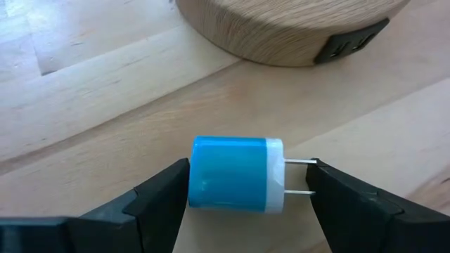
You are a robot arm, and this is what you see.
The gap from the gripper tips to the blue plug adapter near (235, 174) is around 3.0 centimetres.
